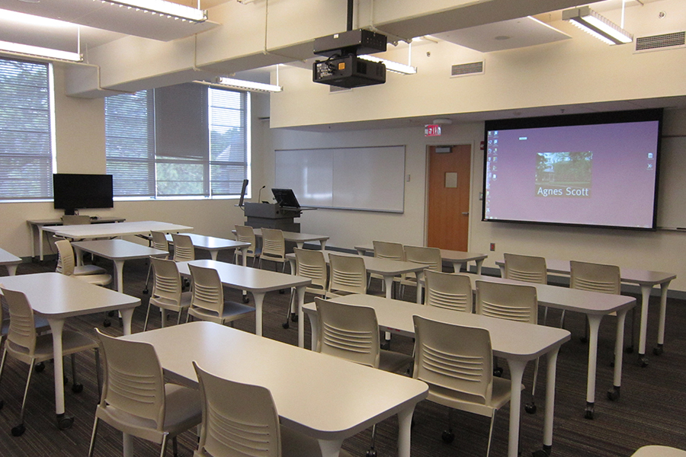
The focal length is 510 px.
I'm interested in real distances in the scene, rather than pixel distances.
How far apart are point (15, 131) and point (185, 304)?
6.59 meters

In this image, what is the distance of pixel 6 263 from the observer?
4.58 metres

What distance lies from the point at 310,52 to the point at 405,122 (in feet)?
11.7

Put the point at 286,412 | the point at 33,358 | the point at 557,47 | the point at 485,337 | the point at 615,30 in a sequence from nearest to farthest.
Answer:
the point at 286,412
the point at 485,337
the point at 33,358
the point at 615,30
the point at 557,47

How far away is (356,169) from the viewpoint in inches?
410

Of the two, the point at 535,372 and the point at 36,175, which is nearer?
the point at 535,372

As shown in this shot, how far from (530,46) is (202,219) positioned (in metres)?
7.79

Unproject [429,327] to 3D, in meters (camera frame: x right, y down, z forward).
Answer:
(0.45, 0.51, 2.63)

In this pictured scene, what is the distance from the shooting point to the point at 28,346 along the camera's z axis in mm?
3199

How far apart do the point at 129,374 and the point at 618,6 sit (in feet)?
21.6

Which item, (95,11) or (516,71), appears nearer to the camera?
(95,11)

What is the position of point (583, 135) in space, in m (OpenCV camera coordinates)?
(3.46, -1.33, 7.27)

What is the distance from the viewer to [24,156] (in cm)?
892

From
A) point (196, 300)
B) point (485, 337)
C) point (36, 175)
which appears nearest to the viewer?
point (485, 337)

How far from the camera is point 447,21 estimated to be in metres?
4.21

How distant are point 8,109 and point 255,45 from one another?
18.6 ft

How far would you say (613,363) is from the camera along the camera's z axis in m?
4.57

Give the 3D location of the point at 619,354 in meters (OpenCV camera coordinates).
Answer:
(2.02, 0.92, 3.70)

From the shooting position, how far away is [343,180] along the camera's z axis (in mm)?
10703

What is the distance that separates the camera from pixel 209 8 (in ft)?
20.2

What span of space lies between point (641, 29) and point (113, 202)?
9155mm

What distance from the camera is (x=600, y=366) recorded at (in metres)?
4.48

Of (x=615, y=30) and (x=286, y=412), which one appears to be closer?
(x=286, y=412)
